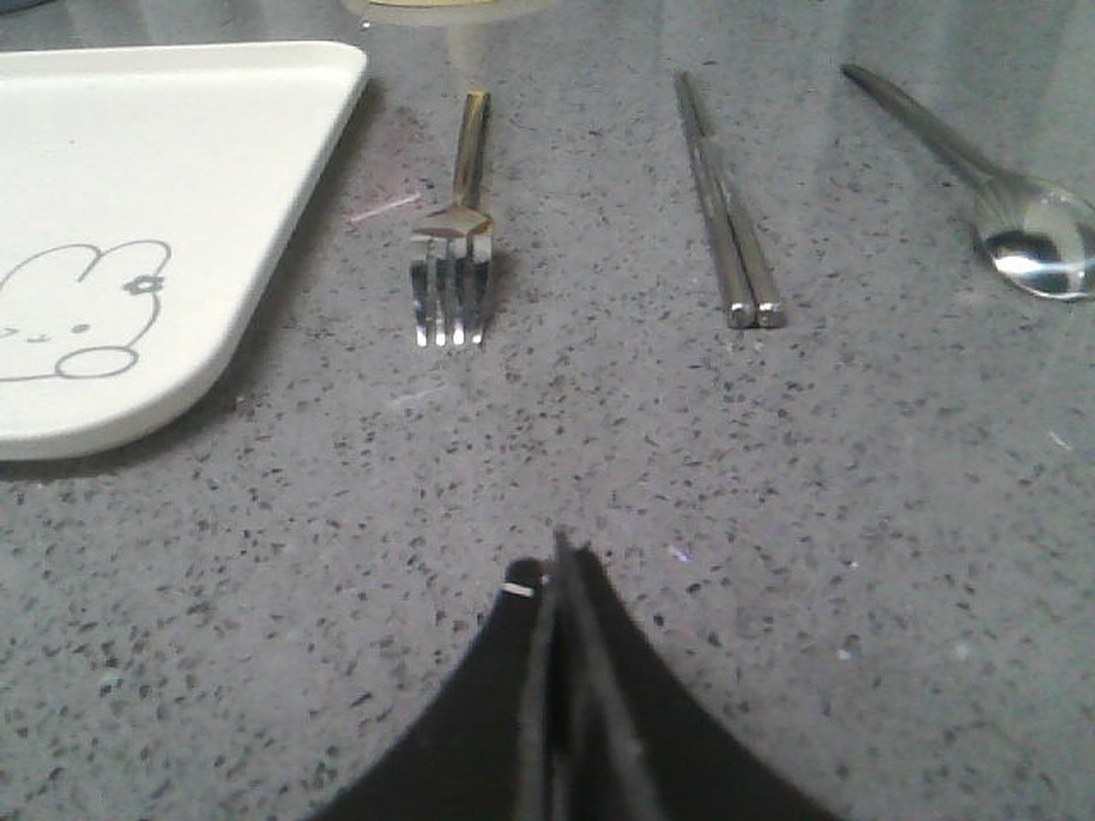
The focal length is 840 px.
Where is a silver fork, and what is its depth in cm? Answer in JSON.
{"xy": [455, 242], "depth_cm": 22.6}
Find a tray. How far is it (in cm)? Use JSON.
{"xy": [139, 223], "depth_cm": 28.0}
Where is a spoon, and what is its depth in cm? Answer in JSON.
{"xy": [1008, 206], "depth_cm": 24.9}
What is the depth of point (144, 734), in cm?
14.0
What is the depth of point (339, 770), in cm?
13.4
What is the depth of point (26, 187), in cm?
30.5
